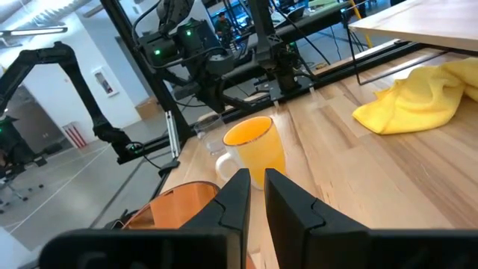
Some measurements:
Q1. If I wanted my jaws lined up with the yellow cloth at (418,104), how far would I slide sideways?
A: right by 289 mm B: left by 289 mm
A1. A

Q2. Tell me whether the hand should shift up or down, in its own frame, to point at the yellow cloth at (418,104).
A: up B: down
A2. B

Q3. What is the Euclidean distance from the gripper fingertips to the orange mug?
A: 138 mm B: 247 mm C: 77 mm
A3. B

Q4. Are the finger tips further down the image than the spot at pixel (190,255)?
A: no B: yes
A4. A

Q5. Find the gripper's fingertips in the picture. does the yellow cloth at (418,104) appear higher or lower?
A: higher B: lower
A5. A

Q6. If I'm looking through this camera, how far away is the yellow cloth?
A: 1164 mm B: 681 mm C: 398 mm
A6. C

